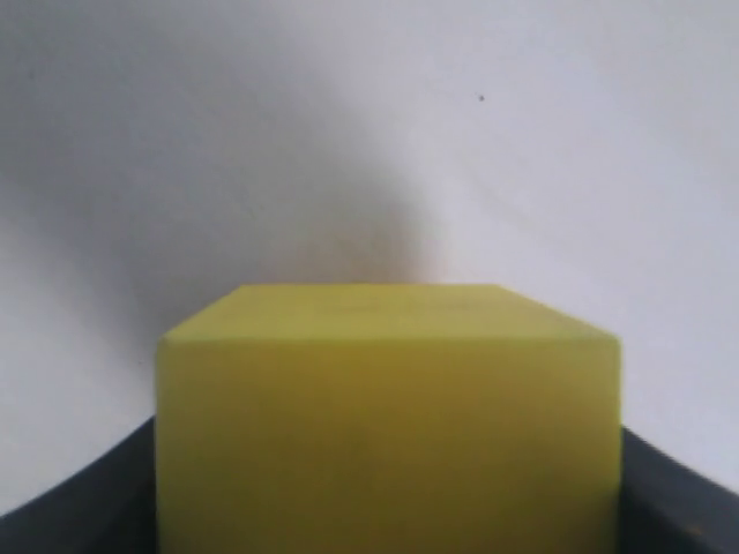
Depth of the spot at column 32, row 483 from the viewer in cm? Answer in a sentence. I'd say 15.1 cm.
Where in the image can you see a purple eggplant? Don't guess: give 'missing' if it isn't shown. missing
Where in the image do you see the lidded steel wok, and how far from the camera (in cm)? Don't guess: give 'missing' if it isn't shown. missing
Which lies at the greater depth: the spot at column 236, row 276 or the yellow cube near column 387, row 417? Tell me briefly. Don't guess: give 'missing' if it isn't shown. the spot at column 236, row 276
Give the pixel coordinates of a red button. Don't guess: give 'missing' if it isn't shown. missing
